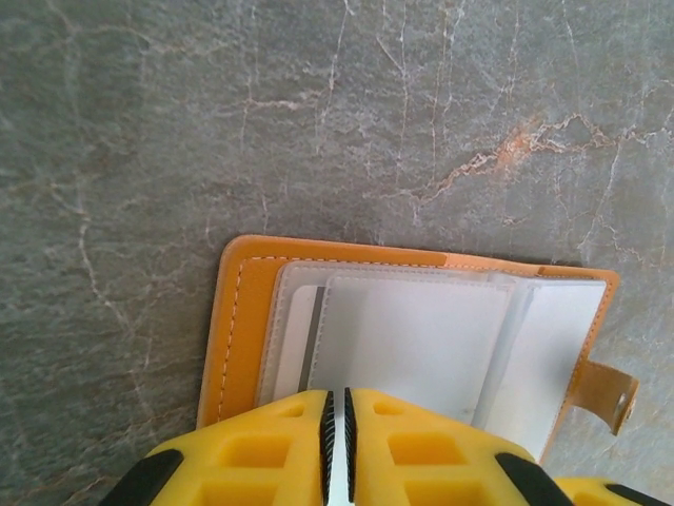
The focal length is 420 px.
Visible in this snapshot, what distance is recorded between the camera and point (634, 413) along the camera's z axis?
0.26 m

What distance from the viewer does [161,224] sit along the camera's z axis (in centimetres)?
7.0

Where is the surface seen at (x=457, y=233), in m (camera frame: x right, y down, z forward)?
(0.034, -0.006, 0.112)

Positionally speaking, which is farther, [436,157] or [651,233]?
[651,233]

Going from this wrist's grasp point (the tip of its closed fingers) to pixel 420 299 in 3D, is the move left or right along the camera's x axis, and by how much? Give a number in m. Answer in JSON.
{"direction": "right", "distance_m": 0.021}

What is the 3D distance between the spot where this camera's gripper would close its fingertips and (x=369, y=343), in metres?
0.02

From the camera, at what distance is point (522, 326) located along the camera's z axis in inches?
5.23

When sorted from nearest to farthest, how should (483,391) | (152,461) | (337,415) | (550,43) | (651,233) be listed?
(152,461) < (337,415) < (550,43) < (483,391) < (651,233)

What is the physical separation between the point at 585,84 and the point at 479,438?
0.372ft

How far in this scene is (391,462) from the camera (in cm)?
6.1

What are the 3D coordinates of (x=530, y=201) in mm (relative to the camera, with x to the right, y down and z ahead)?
(61, -16, 127)

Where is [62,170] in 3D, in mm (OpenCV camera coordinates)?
(-39, -12, 60)

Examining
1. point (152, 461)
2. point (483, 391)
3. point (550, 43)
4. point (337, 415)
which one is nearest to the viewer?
point (152, 461)

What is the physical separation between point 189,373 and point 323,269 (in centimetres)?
3.4

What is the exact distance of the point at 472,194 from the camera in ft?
0.37

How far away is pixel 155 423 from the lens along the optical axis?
0.08m

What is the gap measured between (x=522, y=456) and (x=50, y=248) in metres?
0.08

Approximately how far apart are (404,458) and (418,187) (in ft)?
0.20

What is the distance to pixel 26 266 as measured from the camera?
61 mm

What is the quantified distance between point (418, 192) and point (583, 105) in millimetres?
71

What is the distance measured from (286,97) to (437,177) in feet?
0.15

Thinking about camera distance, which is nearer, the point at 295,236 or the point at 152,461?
the point at 152,461

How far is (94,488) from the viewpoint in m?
0.08

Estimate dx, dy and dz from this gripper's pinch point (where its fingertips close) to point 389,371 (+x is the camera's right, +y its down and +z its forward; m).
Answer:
(0.013, -0.005, 0.010)

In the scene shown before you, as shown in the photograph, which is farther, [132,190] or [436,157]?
[436,157]

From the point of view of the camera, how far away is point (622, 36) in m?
0.13

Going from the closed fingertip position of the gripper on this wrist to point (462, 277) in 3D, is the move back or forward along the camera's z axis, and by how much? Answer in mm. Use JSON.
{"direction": "forward", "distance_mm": 18}
